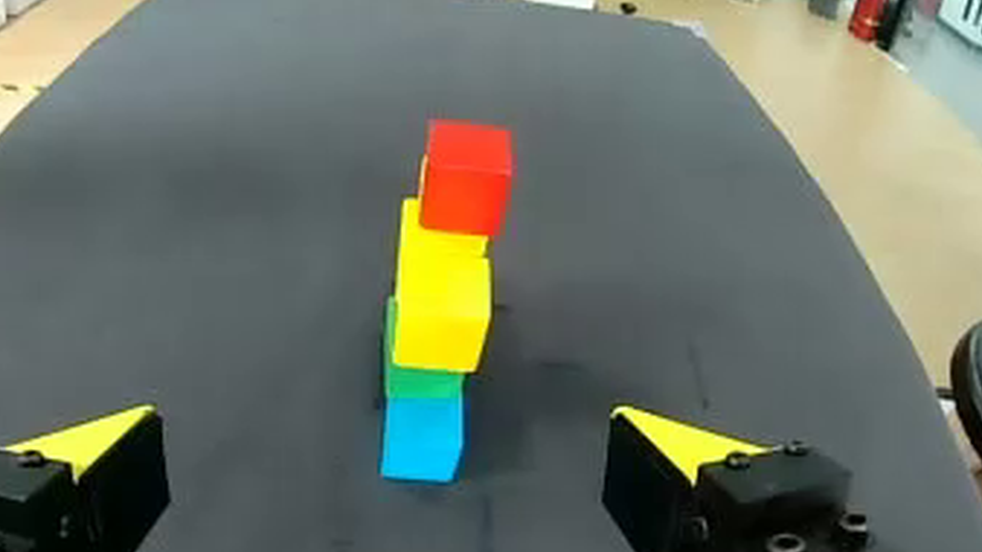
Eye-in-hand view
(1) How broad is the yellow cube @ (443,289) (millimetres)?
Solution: 30 mm
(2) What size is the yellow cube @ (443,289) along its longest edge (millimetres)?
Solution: 42 mm
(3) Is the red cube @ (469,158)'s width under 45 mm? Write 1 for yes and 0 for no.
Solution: 1
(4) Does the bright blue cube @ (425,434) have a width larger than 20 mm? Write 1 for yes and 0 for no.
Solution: 1
